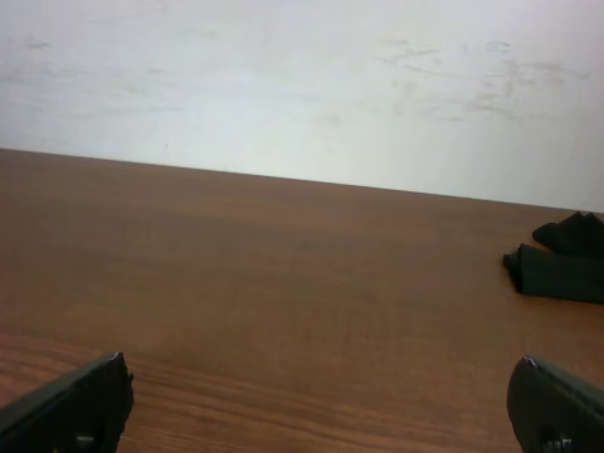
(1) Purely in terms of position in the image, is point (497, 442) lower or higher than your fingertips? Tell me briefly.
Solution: Point (497, 442) is lower in the image.
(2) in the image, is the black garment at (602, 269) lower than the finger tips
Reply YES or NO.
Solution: NO.
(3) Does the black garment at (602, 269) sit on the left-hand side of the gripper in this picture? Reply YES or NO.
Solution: NO
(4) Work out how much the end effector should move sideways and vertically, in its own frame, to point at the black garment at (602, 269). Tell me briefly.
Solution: Move the gripper 295 millimeters right and 149 millimeters down.
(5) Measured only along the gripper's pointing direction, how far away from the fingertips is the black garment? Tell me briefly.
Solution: That'd be 299 millimeters.
